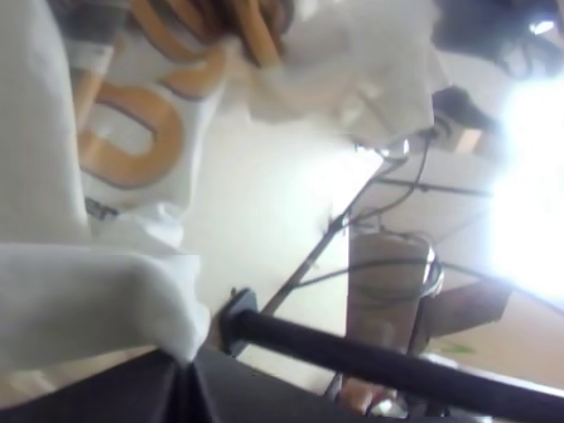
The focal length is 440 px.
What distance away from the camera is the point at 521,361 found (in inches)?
85.89

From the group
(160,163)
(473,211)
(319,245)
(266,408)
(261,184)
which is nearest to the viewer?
(266,408)

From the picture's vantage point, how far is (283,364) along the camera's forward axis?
0.43 meters

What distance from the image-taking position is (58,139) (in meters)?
0.15

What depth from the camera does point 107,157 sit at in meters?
0.20

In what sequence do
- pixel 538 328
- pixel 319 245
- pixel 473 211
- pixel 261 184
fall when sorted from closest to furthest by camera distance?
pixel 261 184 < pixel 319 245 < pixel 473 211 < pixel 538 328

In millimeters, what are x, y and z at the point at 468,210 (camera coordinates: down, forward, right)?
(-16, 1739, 802)

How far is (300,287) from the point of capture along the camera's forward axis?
44.4 centimetres

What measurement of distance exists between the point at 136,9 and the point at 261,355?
307 mm

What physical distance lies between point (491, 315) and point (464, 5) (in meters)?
1.00

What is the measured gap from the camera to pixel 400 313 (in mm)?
1043

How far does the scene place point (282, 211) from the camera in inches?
15.32

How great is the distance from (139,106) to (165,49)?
0.04 m

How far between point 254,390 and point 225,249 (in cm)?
24.9

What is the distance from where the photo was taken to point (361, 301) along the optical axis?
3.508 ft

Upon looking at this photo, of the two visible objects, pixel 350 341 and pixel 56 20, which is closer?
pixel 56 20

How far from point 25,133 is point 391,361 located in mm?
255

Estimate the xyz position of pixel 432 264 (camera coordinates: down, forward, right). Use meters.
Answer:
(0.120, 1.009, 0.368)

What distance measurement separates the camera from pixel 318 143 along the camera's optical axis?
1.452ft

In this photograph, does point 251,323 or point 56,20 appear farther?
point 251,323

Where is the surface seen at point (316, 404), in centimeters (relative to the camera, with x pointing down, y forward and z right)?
(2.9, 6.3, 0.6)

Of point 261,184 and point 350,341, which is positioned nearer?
point 350,341

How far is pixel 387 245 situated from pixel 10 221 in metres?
0.98
